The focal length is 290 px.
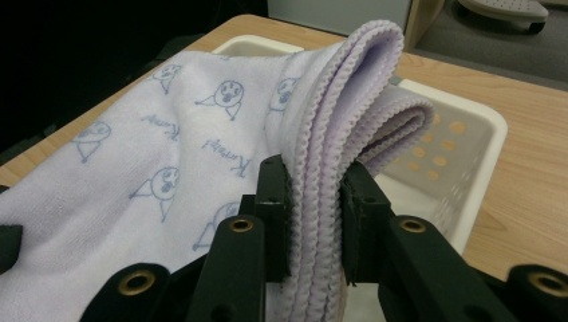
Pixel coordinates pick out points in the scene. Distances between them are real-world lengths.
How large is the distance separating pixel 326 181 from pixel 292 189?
10 millimetres

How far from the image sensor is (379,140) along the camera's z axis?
4.37 inches

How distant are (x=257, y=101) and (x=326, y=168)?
6.7cm

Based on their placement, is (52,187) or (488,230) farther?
(488,230)

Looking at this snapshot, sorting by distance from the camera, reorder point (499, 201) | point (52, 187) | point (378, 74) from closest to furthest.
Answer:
point (378, 74) < point (52, 187) < point (499, 201)

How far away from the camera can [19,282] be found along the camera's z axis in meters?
0.101

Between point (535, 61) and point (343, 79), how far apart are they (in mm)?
1560

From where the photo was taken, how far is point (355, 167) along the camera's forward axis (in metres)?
0.094

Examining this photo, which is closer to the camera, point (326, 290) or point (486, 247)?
point (326, 290)

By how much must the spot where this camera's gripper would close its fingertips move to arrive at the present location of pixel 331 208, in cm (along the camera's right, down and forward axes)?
(0.5, 0.5, -2.8)

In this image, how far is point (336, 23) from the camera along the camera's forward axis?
1.263 m

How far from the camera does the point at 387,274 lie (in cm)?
7.1

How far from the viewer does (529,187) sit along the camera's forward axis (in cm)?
22.2

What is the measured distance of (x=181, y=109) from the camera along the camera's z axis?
155 mm

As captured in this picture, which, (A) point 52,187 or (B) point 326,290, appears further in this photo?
(A) point 52,187

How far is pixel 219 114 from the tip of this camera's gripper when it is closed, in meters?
0.060

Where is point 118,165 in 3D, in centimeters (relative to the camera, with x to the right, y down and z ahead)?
(-7.3, 0.2, 12.8)

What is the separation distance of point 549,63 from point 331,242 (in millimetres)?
1586

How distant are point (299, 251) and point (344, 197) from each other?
0.020 meters

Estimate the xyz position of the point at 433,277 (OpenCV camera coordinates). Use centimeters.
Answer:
(2.8, 2.2, 5.4)

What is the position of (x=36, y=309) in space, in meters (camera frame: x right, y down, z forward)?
(-0.084, 0.050, 0.099)

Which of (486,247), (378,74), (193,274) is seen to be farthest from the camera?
(486,247)

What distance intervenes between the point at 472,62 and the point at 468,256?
4.384ft

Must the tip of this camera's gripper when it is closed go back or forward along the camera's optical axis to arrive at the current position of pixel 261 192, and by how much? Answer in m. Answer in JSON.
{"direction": "back", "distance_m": 0.033}

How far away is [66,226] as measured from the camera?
0.375 feet

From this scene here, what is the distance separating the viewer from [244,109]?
0.461 ft

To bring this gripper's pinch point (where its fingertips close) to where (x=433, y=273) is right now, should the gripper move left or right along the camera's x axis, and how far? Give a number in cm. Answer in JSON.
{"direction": "right", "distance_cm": 2.0}
